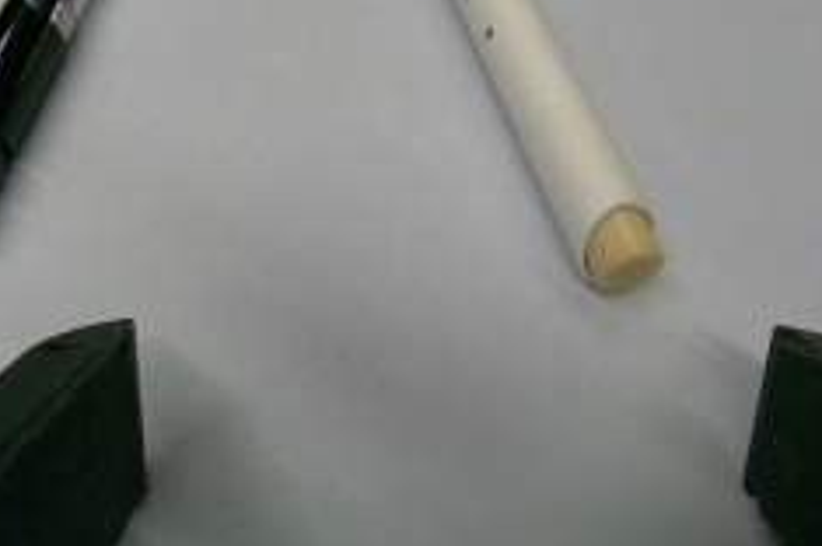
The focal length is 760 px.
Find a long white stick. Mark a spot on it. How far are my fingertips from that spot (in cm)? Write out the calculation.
Where the fingertips would meet: at (429, 348), depth ≈ 11.2 cm
Long white stick: at (529, 78), depth ≈ 12.2 cm
Forward = object depth − fingertip depth = 12.2 − 11.2 = 1.0 cm
Right of the fingertips ≈ 1.7 cm
Down from the fingertips ≈ -4.3 cm
Distance = √(forward² + right² + down²) = √(1.0² + 1.7² + (-4.3)²) = 4.7 cm
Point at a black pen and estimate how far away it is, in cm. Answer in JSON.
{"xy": [5, 78], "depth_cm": 12.4}
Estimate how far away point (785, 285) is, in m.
0.12
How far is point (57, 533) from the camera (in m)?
0.07
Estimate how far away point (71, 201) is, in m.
0.12
